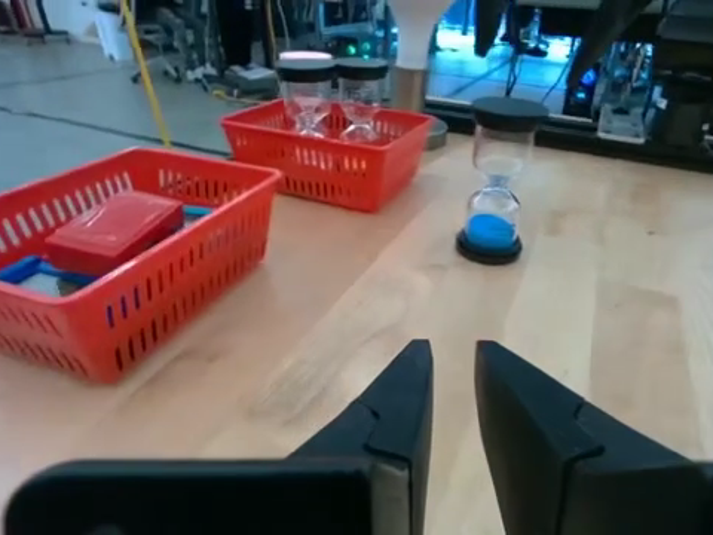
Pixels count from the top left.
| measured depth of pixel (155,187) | 33.0 centimetres |
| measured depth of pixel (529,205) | 39.1 centimetres |
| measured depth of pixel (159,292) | 22.9 centimetres |
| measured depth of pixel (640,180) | 44.5 centimetres |
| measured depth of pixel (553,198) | 40.7 centimetres |
